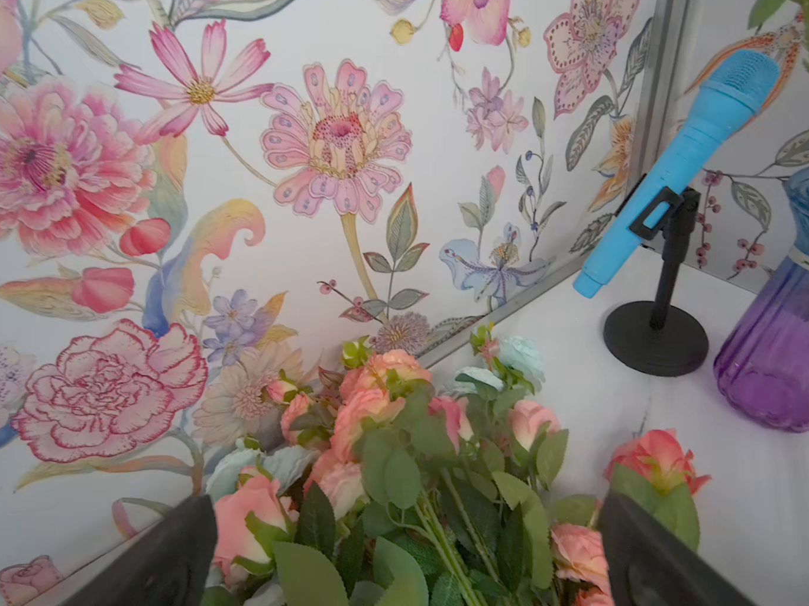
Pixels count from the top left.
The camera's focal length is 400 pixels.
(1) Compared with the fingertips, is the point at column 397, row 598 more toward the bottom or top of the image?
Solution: bottom
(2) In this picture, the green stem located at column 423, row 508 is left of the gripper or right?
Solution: right
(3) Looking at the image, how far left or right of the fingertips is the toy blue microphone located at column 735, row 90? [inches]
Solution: 10.3 to the right
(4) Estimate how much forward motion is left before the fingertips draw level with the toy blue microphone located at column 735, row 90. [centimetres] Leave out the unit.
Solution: 29.0
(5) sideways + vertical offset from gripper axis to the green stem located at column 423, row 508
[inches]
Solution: 0.5 to the right / 7.8 down
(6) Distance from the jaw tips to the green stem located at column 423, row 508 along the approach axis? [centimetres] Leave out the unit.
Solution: 14.9
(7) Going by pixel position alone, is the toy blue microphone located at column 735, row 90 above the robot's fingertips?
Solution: yes
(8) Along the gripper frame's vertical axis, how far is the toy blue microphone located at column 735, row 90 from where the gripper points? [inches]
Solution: 3.2 up
